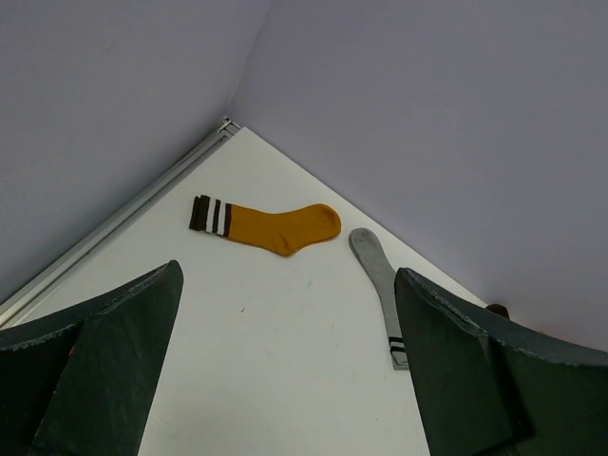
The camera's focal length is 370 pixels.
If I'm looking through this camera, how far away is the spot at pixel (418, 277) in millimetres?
About 127 mm from the camera.
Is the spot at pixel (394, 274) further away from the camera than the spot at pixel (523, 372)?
Yes.
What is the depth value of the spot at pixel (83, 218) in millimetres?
About 534 mm.
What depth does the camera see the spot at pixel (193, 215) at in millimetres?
It's roughly 640 mm from the lens.
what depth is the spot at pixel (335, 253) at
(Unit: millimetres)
That's 758 mm.
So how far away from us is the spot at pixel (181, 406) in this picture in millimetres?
The spot at pixel (181, 406) sits about 476 mm away.
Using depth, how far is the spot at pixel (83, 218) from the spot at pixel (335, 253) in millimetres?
It's about 450 mm.
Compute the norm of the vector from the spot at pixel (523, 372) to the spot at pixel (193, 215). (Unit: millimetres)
621 mm
